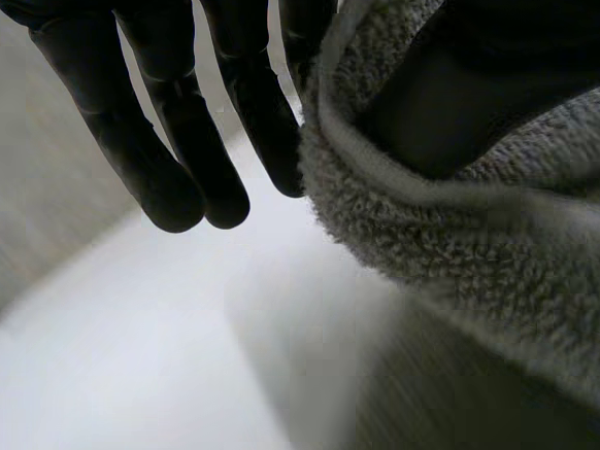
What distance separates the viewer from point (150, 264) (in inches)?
18.03

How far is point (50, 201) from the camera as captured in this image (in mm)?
597

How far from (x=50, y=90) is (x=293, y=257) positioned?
464 mm

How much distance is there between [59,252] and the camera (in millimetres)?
626

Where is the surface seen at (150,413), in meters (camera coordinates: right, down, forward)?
(-0.102, 0.129, 0.270)

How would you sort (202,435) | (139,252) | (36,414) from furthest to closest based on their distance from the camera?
1. (139,252)
2. (36,414)
3. (202,435)

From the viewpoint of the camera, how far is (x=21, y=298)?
0.620m

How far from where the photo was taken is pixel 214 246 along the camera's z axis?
0.404 meters

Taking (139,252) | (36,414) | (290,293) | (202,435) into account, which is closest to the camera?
(202,435)

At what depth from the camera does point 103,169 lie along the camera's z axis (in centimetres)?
61.0

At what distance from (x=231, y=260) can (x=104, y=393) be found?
0.148 meters

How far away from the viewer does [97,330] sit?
1.323 feet

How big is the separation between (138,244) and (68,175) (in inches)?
7.20

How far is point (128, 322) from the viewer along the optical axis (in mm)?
380

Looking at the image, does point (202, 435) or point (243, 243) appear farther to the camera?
point (243, 243)

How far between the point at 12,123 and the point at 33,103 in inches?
1.54

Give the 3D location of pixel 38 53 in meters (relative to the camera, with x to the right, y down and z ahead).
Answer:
(-0.349, -0.230, 0.532)

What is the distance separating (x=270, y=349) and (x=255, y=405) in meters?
0.037

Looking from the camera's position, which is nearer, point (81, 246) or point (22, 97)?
point (22, 97)

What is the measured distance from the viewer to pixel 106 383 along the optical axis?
0.323 m

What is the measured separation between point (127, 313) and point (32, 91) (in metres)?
0.366

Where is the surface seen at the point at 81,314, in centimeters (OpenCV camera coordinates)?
(-24.8, 10.2, 45.1)

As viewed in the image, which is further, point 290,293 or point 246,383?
point 290,293
